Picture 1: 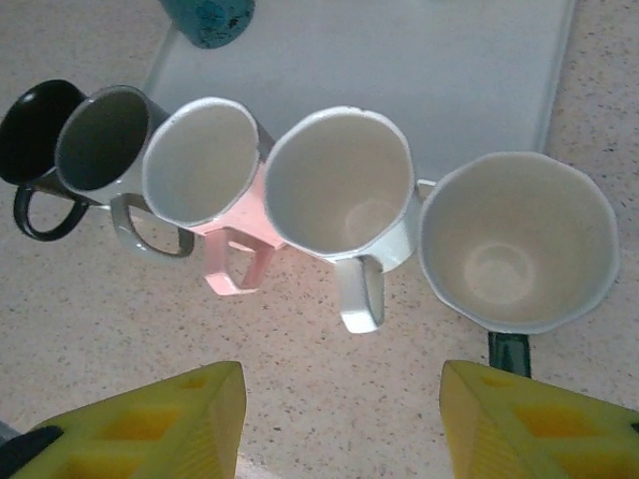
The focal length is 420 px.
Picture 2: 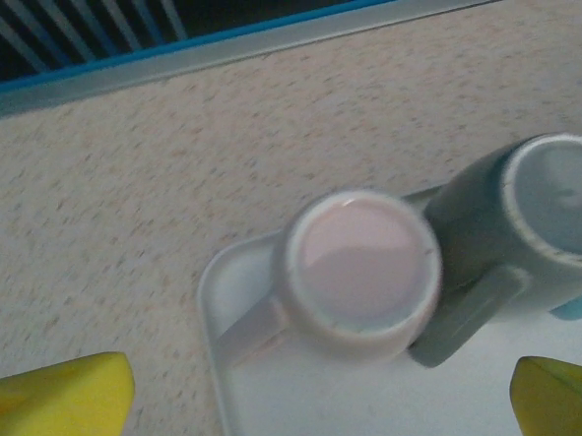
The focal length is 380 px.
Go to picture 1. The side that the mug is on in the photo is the right.
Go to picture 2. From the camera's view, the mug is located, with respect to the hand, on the right.
